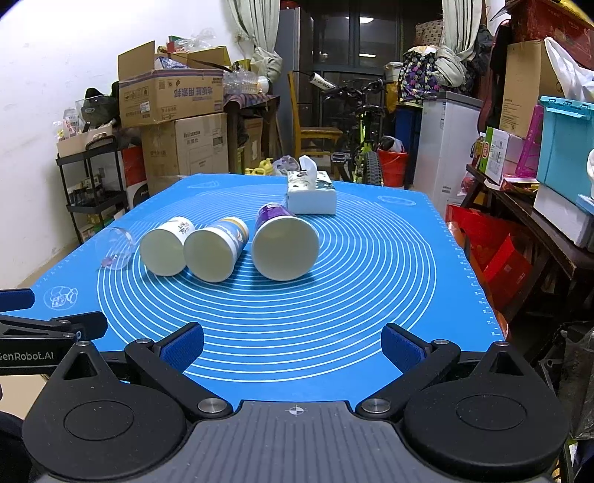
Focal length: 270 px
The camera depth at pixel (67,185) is 40.2in.
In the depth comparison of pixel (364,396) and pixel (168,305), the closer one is pixel (364,396).
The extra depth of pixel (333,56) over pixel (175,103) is 62.1in.
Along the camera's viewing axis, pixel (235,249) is 12.8in out.
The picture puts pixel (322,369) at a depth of 9.2in.
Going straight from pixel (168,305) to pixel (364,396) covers 9.1in.
